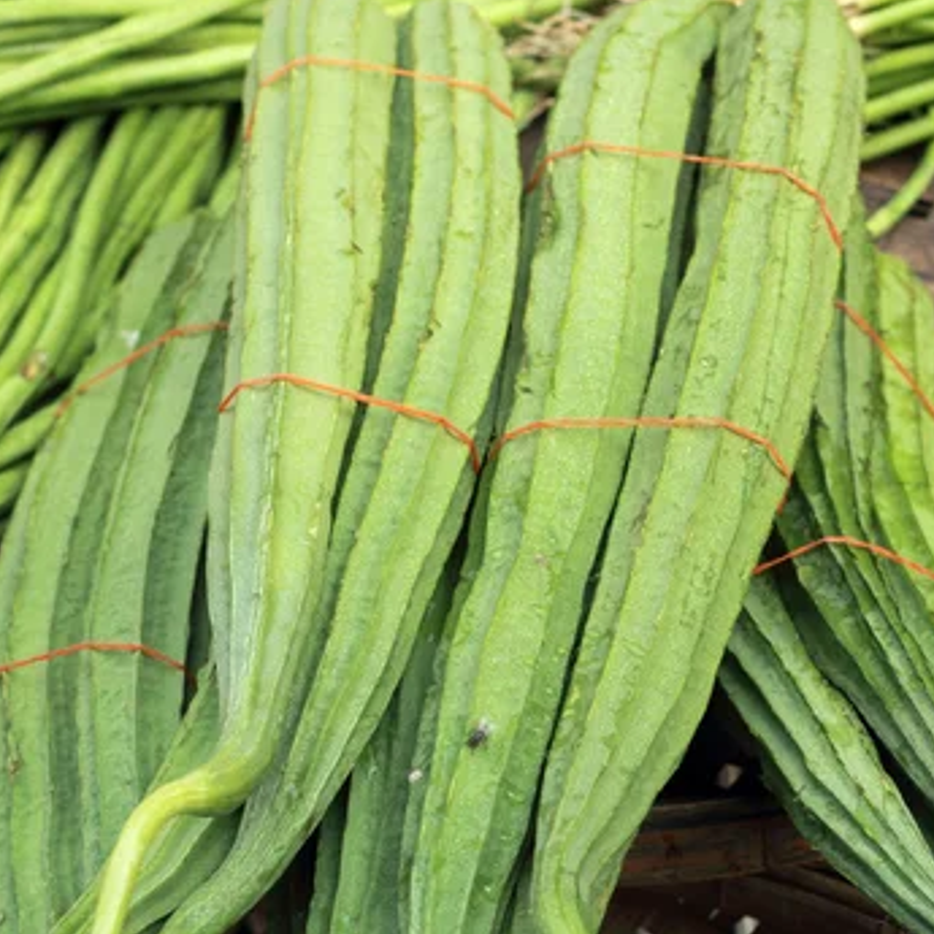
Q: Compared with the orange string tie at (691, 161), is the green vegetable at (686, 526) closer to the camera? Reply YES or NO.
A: YES
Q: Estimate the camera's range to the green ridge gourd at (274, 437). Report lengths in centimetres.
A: About 80.5 cm from the camera.
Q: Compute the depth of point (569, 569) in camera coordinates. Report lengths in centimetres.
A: 78.8 cm.
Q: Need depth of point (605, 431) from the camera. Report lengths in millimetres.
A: I'd estimate 819 mm.
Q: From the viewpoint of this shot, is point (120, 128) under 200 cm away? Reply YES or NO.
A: YES
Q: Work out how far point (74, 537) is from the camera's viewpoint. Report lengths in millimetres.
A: I'd say 892 mm.
